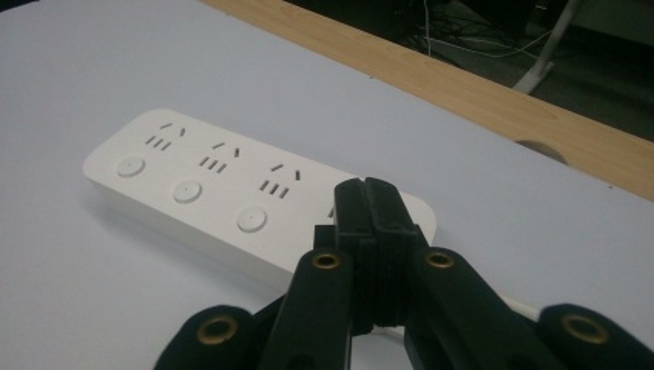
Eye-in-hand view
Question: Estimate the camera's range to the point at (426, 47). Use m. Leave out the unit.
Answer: 1.53

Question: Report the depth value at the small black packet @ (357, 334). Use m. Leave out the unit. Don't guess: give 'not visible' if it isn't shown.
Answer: not visible

